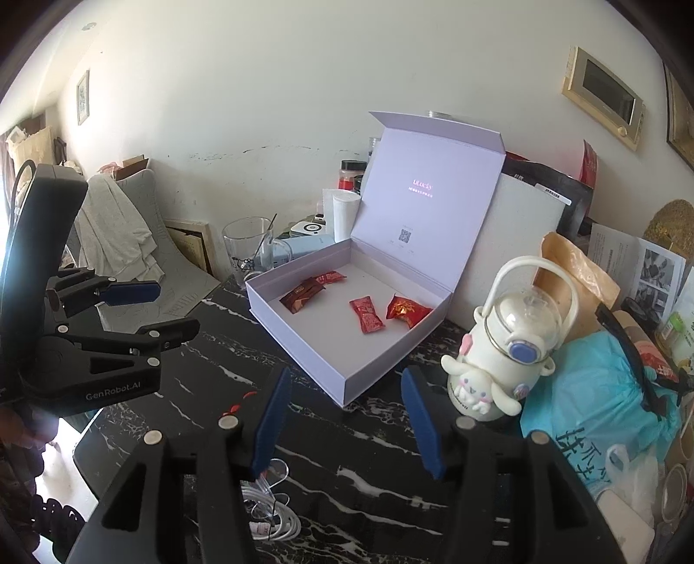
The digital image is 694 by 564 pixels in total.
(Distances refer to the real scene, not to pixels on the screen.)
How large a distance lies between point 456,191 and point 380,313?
0.22m

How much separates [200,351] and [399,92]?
63.2 cm

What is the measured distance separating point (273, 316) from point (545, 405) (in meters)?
0.35

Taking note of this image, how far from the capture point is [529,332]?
0.18 meters

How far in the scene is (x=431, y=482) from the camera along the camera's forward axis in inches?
8.75

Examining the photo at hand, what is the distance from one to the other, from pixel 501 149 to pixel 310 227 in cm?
44.4

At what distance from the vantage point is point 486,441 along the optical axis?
64 millimetres

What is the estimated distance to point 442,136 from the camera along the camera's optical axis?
1.104ft

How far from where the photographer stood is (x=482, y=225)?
330 mm

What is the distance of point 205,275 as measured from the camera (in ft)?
3.05

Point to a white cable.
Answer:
(273, 516)

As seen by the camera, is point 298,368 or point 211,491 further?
point 298,368

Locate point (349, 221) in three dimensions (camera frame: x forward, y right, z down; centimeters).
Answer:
(47.9, 0.7, -14.6)

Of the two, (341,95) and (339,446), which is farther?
(341,95)

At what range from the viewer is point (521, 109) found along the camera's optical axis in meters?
0.36

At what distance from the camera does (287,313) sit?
0.41 m

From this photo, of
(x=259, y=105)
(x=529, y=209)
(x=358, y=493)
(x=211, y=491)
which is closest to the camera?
(x=211, y=491)

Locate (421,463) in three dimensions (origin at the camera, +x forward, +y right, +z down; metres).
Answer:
(0.240, 0.082, 0.176)

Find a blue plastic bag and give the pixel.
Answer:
(607,391)
